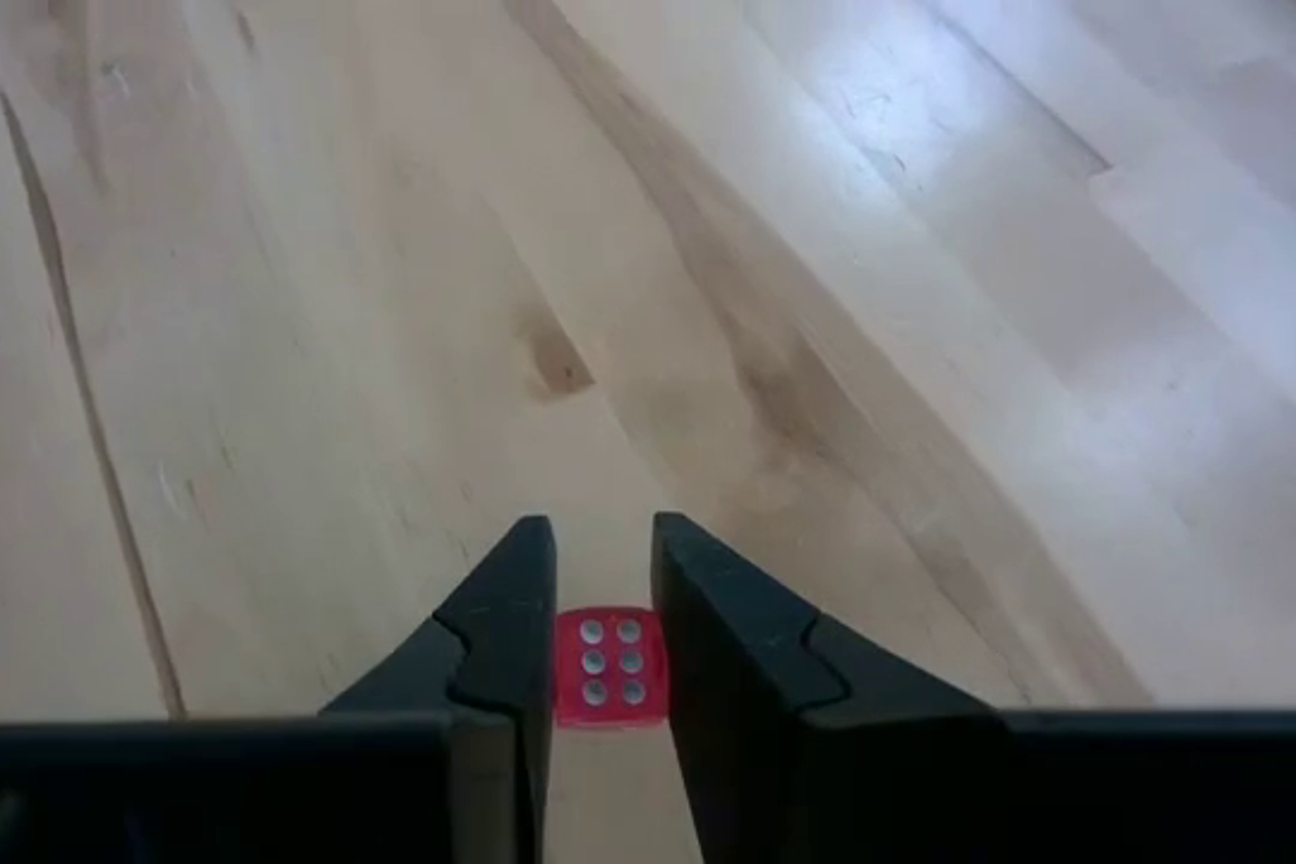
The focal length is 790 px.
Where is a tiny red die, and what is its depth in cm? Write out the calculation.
Pixel: (610, 666)
Opposite edges: (612, 608), (612, 726)
Apparent size = 726 - 608 = 118 px
True size: about 1.4 cm
Depth = focal length * true size / apparent size = 790 * 1.4 / 118 = 9.4 cm
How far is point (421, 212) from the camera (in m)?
0.167
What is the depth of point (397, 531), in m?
0.134
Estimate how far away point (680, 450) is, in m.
0.145
